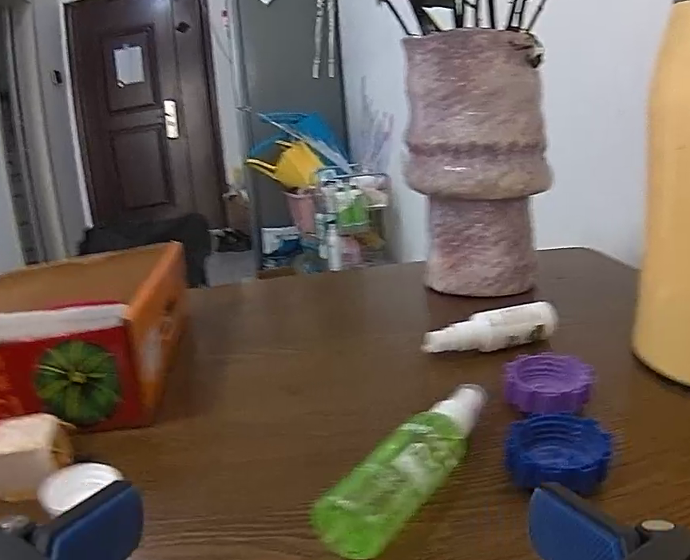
At what distance from the camera does the surface at (x=580, y=438) appear? Measure in mm.
Answer: 262
If you measured from the camera, would the surface at (x=203, y=132) or the surface at (x=387, y=102) be closer?
Answer: surface at (x=387, y=102)
Depth of the surface at (x=119, y=100) from the viewer? Measure in mm.
Answer: 4279
Need depth of the surface at (x=616, y=494) from the camera. Measure in mm.
Answer: 244
Say the depth of the surface at (x=485, y=509). Measure in mm.
Answer: 247
